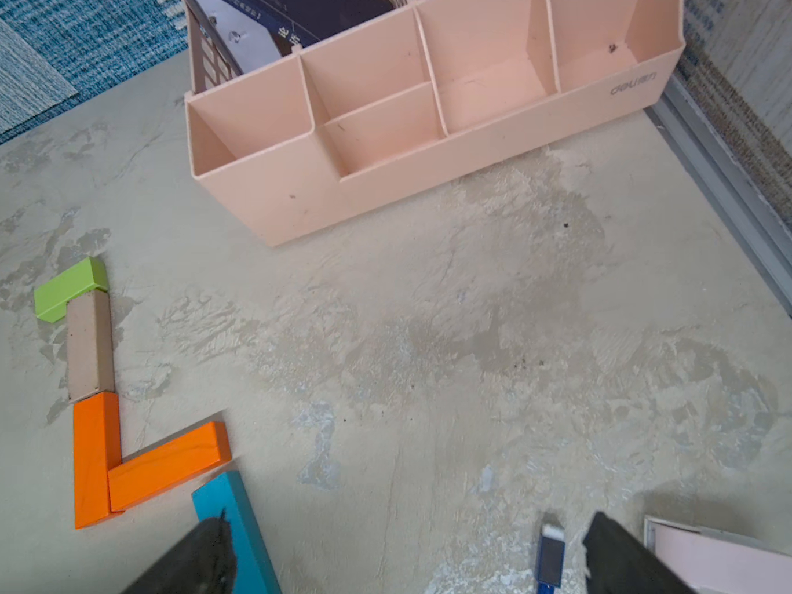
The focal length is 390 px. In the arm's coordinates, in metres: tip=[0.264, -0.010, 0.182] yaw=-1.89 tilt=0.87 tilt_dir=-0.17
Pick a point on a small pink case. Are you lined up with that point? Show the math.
Small pink case: pixel (735, 565)
Going straight down, the gripper lands at: (454, 521)
Offset right in the picture ≈ 0.135 m
Offset up in the picture ≈ -0.014 m
Picture right, in the arm's axes = (cos(yaw), sin(yaw)) = (cos(-1.89), sin(-1.89)) = (-0.314, -0.949)
Picture up, in the arm's axes = (-sin(yaw), cos(yaw)) = (0.949, -0.314)
Move = offset right · picture right + offset up · picture up = 0.135 · (-0.314, -0.949) + (-0.014) · (0.949, -0.314) = (-0.056, -0.124) m
Target = tip + move = (0.264, -0.010) + (-0.056, -0.124) = (0.208, -0.134) m
Distance to move = √((-0.056)² + (-0.124)²) = 0.136 m
Lined up (within 0.02 m)? 0.136 ≥ 0.02, so no
